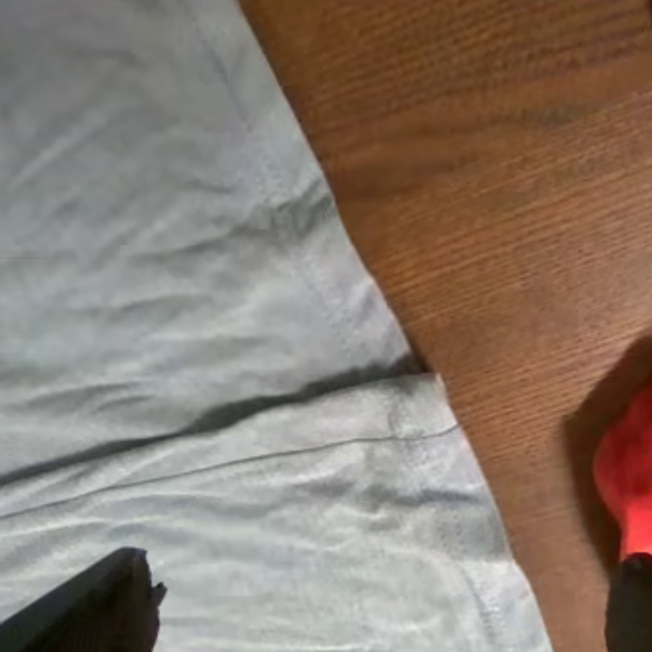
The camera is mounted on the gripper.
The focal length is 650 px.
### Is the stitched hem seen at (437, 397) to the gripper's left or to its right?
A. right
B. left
A

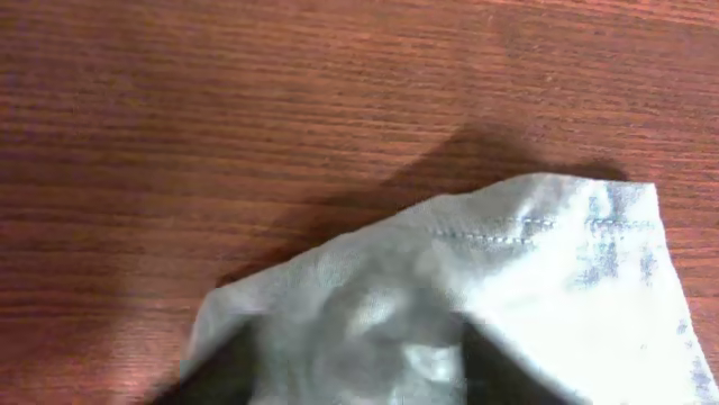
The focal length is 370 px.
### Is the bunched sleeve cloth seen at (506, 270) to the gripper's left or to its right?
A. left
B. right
B

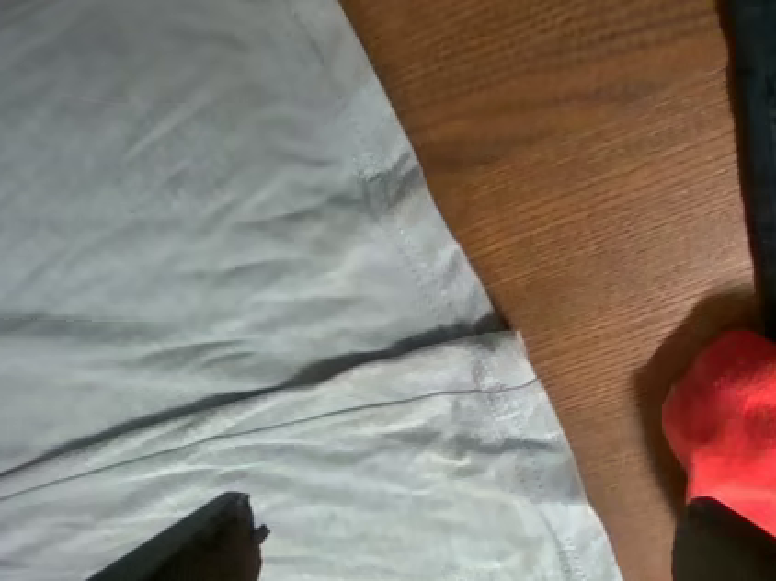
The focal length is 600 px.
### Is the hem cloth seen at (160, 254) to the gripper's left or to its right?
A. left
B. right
A

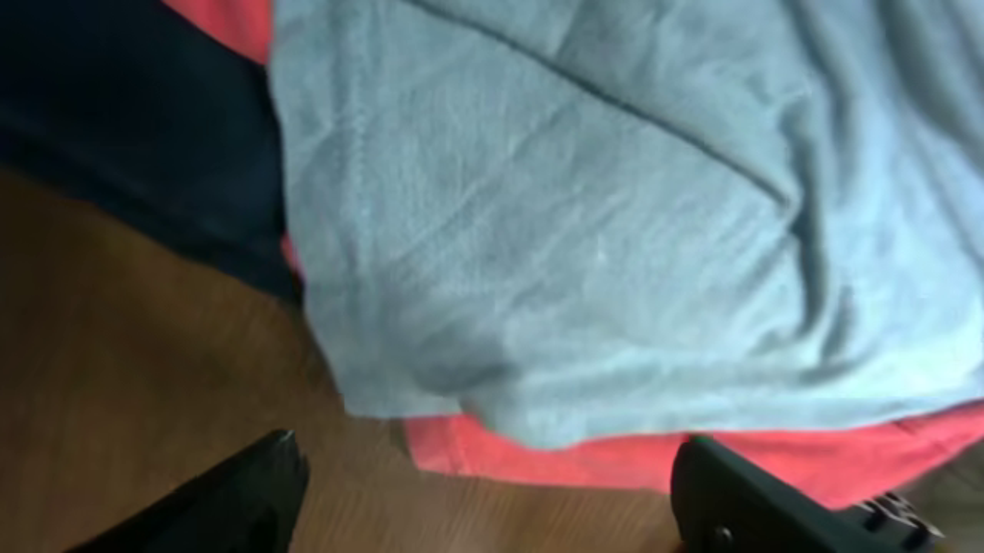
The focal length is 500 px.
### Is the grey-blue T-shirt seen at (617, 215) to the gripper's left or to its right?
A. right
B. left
A

